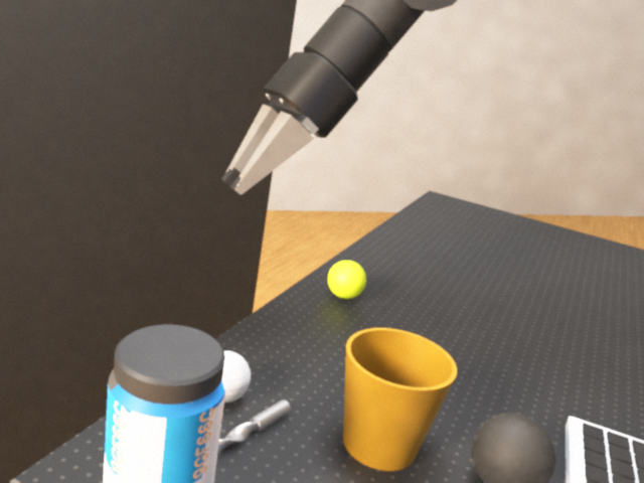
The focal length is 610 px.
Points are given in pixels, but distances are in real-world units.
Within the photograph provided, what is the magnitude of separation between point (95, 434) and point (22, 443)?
560mm

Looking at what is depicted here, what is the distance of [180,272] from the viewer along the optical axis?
3.719 feet

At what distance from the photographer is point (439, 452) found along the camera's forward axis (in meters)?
0.474

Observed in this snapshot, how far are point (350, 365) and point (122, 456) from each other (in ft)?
0.545

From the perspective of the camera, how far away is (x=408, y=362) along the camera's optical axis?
1.571 feet

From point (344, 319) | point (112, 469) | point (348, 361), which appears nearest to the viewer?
point (112, 469)

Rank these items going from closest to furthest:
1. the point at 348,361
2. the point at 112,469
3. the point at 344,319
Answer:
the point at 112,469, the point at 348,361, the point at 344,319

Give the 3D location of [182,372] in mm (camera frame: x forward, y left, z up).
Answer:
(317, 72, -68)

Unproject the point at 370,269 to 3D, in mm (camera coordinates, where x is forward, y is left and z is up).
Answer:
(787, -62, -35)

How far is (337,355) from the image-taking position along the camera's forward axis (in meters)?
0.578

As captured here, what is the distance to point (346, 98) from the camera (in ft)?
1.556

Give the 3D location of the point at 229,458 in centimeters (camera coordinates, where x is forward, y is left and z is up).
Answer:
(42.7, 6.4, -15.2)

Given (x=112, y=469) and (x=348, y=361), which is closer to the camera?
(x=112, y=469)

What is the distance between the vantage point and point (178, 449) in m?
0.322

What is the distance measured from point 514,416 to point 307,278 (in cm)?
33.8

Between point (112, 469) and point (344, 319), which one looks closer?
point (112, 469)

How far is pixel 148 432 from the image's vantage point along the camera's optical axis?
0.314 meters

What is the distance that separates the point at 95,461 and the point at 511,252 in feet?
2.317

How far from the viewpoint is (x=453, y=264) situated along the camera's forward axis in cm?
85.2

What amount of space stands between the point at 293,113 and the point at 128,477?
0.936 ft

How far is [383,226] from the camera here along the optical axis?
95.1 centimetres

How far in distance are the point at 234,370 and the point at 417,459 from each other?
152 millimetres
